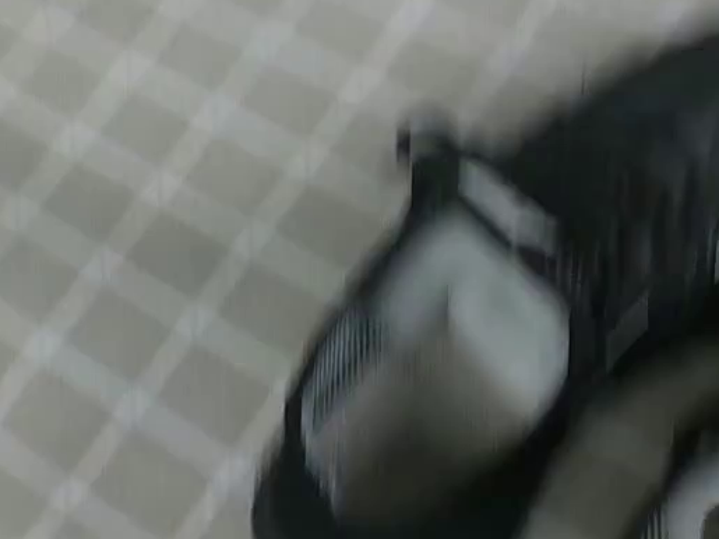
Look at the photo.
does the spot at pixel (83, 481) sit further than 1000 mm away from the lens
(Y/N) N.
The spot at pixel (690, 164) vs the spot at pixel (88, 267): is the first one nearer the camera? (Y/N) Y.
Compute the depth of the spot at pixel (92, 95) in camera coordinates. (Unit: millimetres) 557
